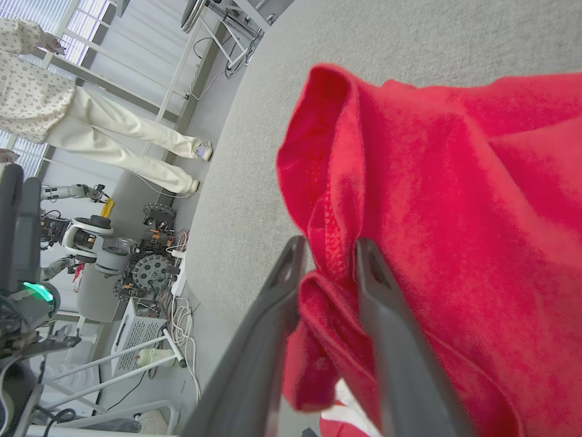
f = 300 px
(1) Is the spot at (x=202, y=75) nearer than 20 ft to the camera or not?
Options: Yes | No
Solution: Yes
(2) Is the spot at (x=56, y=162) nearer than 3 ft to the camera or not?
Options: No | Yes
Solution: No
(3) Is the person at (x=23, y=90) nearer than 9 ft to the camera or not?
Options: No | Yes
Solution: Yes
(4) Is the spot at (x=356, y=42) nearer than 1 ft to the camera or not?
Options: No | Yes
Solution: Yes
